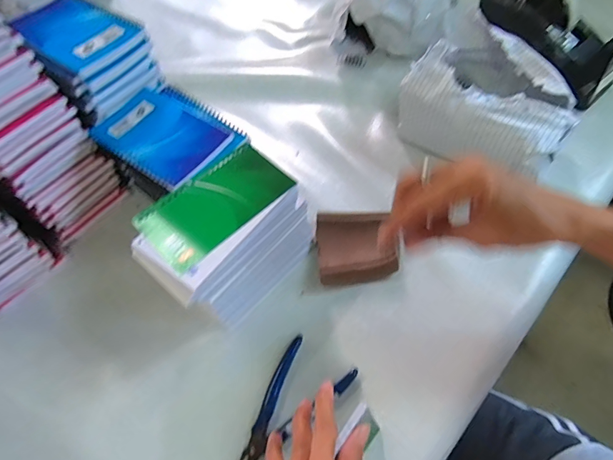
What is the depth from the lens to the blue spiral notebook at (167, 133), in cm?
40.9
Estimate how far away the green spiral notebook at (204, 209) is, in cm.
36.8
